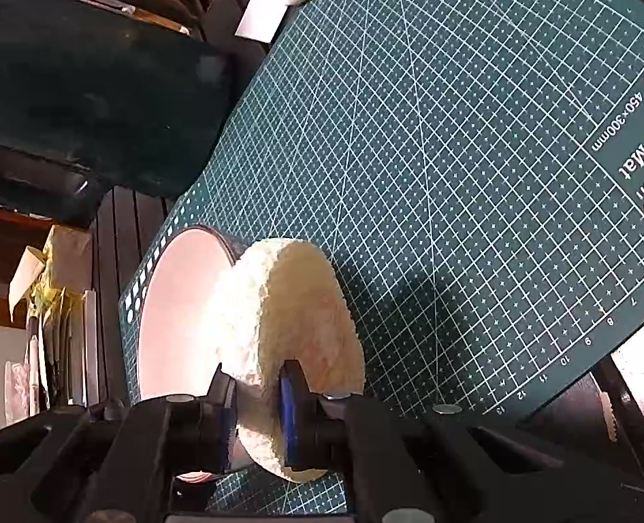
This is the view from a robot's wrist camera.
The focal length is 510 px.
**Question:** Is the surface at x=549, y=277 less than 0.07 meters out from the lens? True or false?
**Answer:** False

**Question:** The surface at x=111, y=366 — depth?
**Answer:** About 0.483 meters

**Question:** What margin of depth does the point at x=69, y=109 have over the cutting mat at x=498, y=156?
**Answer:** About 0.140 meters

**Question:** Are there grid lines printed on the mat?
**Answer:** Yes, the mat is covered with a grid of pale lines.

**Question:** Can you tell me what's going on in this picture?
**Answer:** A black gripper is at a pale, cream-coloured, rough-textured object beside a round pink item on a green gridded cutting mat, with a dark object and assorted clutter off to the left.

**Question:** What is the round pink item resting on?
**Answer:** It is resting on the green cutting mat.

